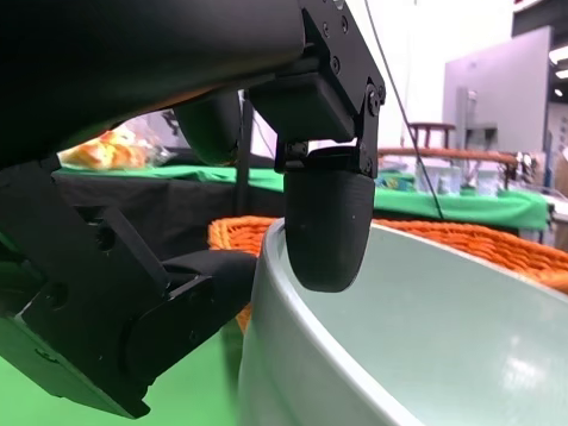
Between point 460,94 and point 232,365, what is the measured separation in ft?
4.69

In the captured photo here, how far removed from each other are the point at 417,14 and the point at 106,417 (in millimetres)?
2062

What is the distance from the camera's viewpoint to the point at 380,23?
1.93 meters

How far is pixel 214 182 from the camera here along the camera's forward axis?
0.86 m

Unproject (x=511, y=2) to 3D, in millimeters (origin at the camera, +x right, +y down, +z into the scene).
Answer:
(1115, -1031, 2155)

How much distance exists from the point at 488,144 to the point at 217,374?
4.458 feet

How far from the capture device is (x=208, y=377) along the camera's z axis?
31.8 centimetres

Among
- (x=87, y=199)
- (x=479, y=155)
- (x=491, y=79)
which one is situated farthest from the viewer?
(x=491, y=79)

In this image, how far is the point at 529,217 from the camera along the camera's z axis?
949 millimetres

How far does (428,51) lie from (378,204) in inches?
52.43

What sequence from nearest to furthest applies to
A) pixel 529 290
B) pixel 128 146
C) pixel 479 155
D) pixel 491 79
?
pixel 529 290 < pixel 128 146 < pixel 479 155 < pixel 491 79

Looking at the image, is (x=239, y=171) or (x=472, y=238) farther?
(x=239, y=171)

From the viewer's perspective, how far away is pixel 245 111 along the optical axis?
2.751 ft

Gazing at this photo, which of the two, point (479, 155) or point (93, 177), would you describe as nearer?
point (93, 177)

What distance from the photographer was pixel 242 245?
1.381 ft

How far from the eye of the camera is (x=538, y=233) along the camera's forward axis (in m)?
0.96

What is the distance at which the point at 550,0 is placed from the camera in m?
4.55

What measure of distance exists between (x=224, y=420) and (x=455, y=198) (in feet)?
2.64

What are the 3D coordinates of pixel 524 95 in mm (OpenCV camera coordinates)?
(699, -340, 1292)

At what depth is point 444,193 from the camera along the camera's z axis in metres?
1.00

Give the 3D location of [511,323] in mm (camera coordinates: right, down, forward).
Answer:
(104, 50, 209)

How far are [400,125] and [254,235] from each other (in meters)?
1.73
